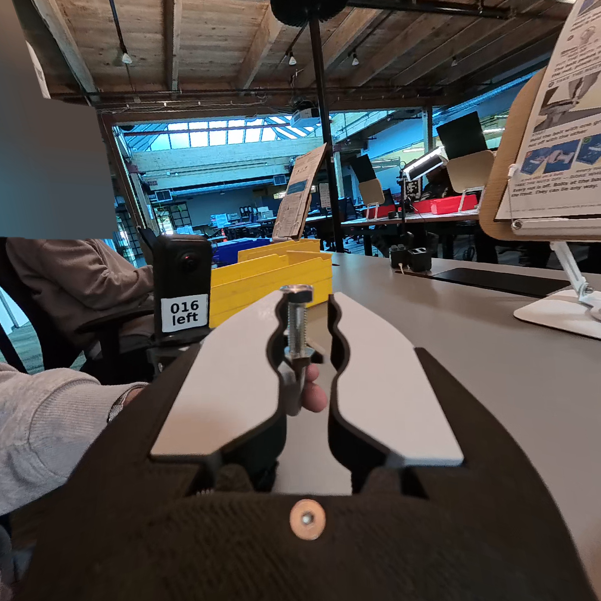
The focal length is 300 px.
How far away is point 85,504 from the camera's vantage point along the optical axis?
55mm

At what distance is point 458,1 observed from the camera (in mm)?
4208

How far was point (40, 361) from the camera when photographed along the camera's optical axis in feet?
9.23

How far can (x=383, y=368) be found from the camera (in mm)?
86

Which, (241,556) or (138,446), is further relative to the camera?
(138,446)

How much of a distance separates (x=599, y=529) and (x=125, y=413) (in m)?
0.26

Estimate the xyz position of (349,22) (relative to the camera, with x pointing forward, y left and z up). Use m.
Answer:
(4.437, -0.704, 3.960)

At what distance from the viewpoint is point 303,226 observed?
4.446ft

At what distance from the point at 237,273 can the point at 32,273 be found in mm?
726

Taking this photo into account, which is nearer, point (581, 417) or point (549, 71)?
point (581, 417)

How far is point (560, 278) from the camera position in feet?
1.84

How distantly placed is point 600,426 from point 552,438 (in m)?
0.04

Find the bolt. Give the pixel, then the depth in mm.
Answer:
[297,322], 140 mm

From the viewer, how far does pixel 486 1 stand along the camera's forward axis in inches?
168.65

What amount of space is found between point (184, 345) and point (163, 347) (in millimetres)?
17

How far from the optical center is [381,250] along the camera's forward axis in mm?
3721

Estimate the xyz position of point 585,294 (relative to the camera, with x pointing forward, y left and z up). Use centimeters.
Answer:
(44.0, -42.9, 0.8)

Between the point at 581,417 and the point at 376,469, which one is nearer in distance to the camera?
the point at 376,469
